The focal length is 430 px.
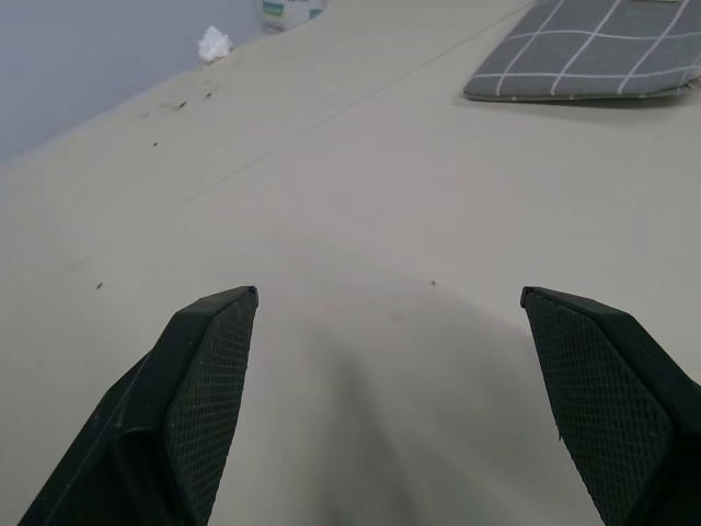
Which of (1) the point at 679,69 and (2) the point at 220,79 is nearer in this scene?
(1) the point at 679,69

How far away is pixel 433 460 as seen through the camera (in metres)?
0.116

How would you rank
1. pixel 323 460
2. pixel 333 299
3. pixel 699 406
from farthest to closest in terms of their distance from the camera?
pixel 333 299 → pixel 323 460 → pixel 699 406

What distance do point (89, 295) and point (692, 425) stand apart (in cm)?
27.0

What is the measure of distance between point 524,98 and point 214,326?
24.3cm

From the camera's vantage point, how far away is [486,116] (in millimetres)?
251

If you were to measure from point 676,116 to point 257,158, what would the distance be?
0.246 m

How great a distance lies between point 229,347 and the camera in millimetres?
84

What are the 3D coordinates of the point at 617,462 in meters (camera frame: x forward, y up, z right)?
(0.067, -0.031, 0.042)

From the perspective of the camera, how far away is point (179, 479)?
0.199 ft

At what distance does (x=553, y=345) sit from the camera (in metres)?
0.089

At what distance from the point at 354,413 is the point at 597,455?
0.251ft

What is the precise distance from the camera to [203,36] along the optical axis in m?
0.591

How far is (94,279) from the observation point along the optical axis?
0.841 ft

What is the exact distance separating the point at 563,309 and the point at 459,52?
1.026ft

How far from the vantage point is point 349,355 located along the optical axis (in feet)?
0.496

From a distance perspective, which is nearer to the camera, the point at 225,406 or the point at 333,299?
the point at 225,406

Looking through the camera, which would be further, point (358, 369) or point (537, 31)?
point (537, 31)

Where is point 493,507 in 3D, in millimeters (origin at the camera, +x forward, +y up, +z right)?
(94, -54, 31)

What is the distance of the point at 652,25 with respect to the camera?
0.237m

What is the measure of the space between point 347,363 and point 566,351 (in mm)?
81

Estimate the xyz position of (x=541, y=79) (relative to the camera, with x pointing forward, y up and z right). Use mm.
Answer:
(246, 106, 110)

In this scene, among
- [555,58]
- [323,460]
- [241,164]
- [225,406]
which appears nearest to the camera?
[225,406]
